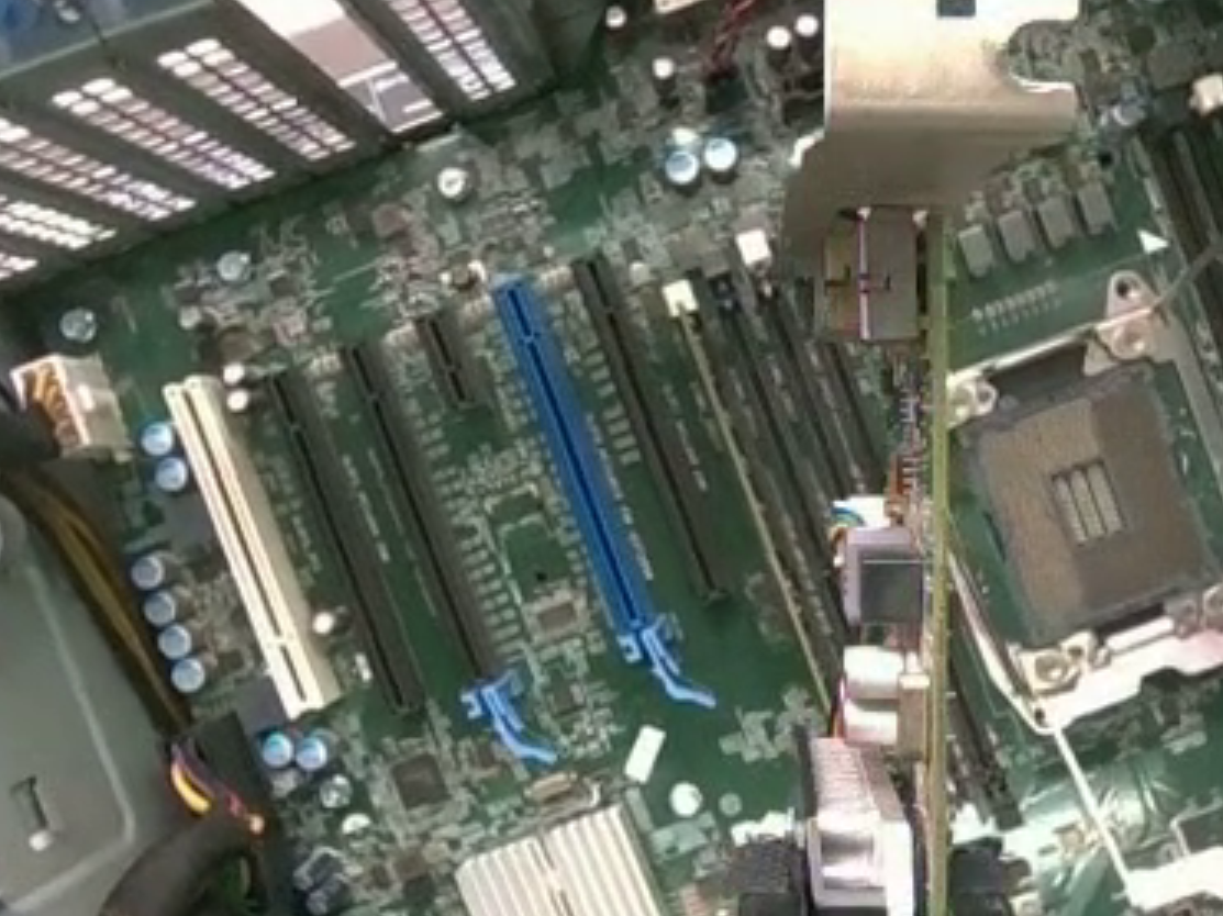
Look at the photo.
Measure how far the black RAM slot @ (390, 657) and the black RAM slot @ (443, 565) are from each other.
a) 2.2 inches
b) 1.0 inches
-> b
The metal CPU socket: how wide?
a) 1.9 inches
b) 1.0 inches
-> a
